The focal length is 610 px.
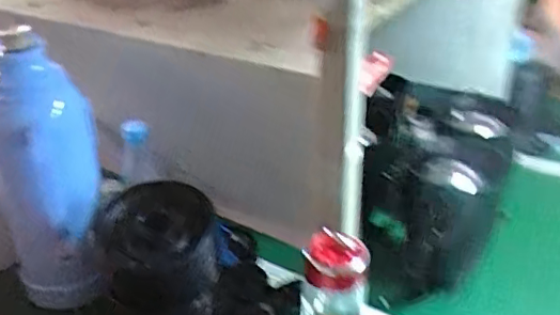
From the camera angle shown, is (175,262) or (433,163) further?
(433,163)

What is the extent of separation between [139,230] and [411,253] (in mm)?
464

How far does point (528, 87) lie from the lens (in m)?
1.207

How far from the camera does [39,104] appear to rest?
2.347ft

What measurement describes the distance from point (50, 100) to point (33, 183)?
4.10 inches

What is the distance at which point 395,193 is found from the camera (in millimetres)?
889

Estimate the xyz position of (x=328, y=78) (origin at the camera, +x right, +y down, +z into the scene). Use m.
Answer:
(0.052, -0.085, 0.652)

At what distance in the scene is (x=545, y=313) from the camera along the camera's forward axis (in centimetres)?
100.6

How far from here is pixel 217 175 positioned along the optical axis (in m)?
0.914

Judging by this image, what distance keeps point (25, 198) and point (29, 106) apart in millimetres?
124

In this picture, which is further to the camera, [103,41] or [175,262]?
[103,41]

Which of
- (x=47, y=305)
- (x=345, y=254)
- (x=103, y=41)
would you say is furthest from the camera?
(x=103, y=41)

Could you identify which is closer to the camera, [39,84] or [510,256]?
[39,84]

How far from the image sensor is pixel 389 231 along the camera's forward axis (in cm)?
96.1

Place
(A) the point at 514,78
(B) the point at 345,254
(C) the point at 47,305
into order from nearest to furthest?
(B) the point at 345,254 → (C) the point at 47,305 → (A) the point at 514,78

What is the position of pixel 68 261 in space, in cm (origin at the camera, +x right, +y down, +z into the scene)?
(-27.5, 13.5, 78.1)

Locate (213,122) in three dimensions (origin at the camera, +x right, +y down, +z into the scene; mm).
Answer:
(-98, -52, 884)

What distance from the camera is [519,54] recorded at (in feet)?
4.327

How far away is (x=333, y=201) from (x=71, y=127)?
1.114 ft

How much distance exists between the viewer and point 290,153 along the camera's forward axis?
2.551 feet

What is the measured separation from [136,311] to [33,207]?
186 millimetres

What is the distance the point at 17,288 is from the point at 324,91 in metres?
0.498

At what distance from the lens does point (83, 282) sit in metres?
0.787
